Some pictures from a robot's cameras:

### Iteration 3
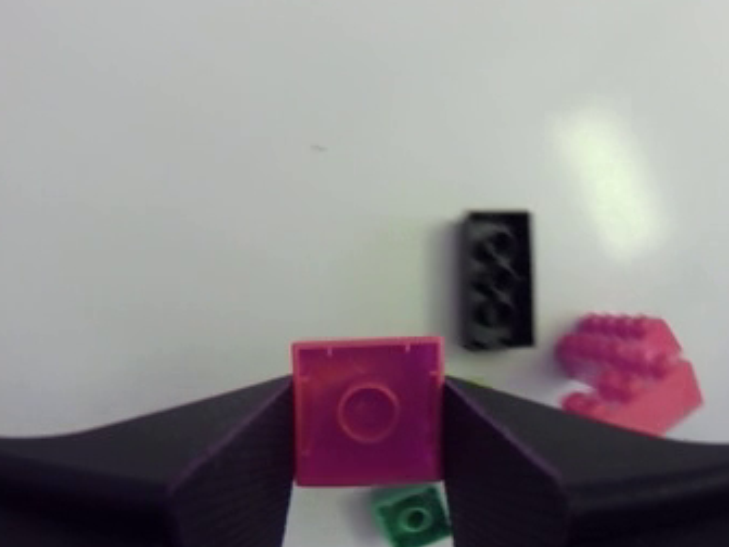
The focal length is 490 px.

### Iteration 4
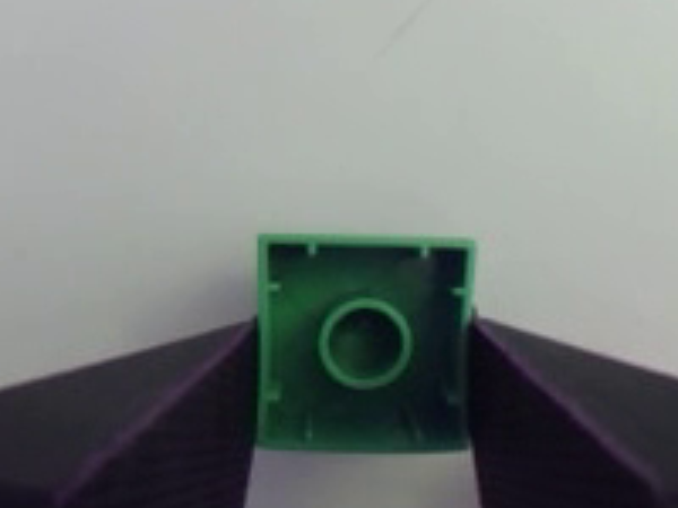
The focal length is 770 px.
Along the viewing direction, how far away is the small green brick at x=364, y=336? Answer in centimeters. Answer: I'd estimate 11.4 centimetres.
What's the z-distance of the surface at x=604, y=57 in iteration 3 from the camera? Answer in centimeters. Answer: It's 24.5 centimetres away.
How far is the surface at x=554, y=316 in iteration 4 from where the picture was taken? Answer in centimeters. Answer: Maybe 14.1 centimetres.
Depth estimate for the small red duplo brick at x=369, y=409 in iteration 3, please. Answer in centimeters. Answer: Maybe 10.0 centimetres.
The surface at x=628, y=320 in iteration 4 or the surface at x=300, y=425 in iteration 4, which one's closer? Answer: Pretty sure it's the surface at x=300, y=425 in iteration 4.
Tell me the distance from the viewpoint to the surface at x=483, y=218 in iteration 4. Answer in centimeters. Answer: I'd say 14.1 centimetres.
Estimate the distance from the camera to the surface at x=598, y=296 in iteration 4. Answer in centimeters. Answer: It's roughly 14.0 centimetres from the lens.
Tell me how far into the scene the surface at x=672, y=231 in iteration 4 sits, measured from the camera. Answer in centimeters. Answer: About 13.9 centimetres.
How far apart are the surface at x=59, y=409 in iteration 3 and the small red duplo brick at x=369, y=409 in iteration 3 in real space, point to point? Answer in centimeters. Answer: Best guess: 22.0 centimetres.
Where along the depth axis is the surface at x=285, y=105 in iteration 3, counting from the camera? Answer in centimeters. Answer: It's about 24.1 centimetres away.
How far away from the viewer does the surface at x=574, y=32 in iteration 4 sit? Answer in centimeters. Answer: Roughly 13.9 centimetres.
